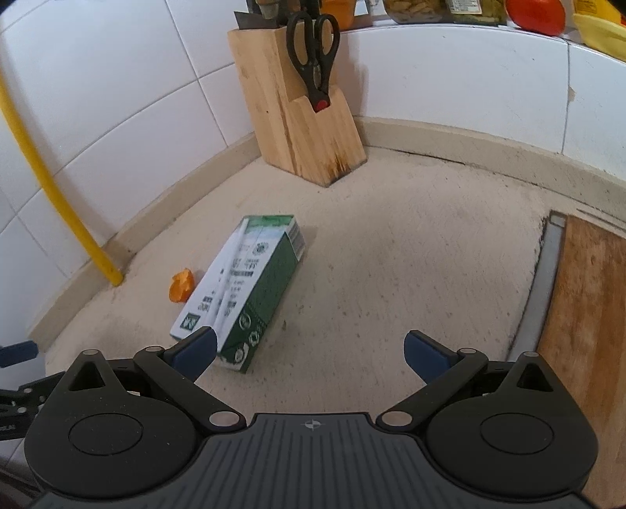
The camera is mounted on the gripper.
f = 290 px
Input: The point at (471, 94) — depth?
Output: Maybe 24.7 cm.
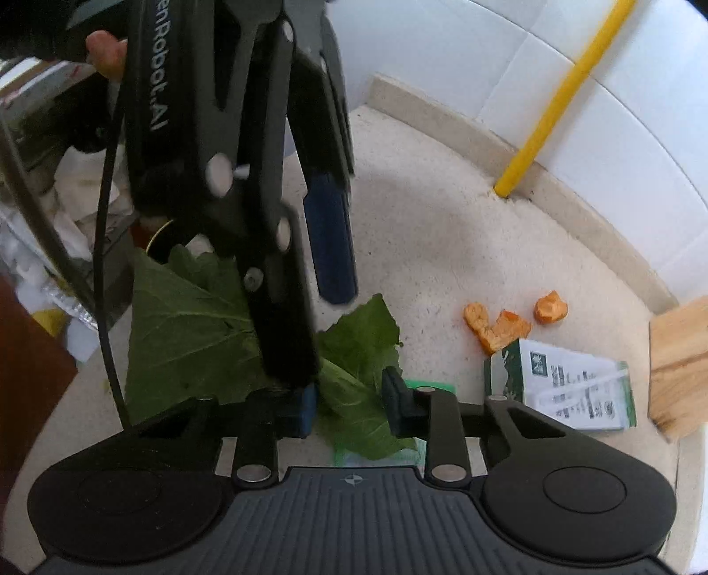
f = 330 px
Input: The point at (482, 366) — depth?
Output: Maybe 20.6 cm.
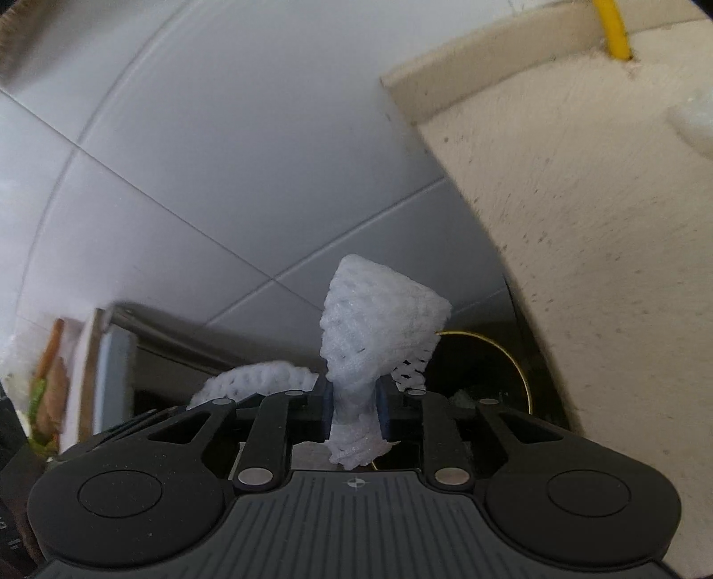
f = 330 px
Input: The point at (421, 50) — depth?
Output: Maybe 18.3 cm.
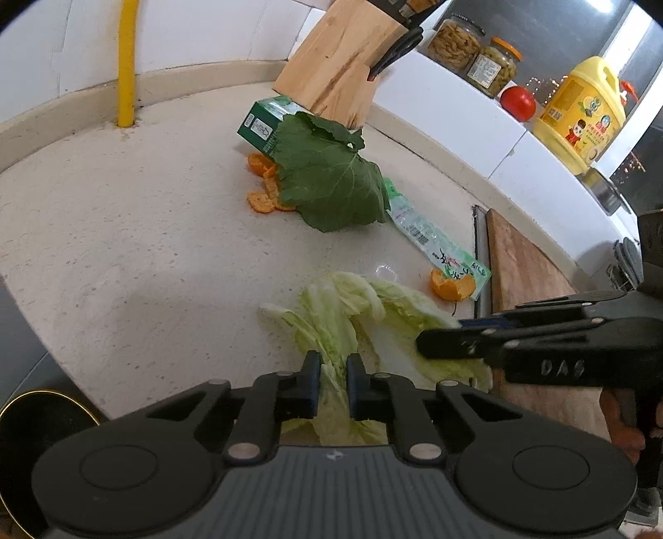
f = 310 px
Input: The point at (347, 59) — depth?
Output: Maybe 36.0 cm.
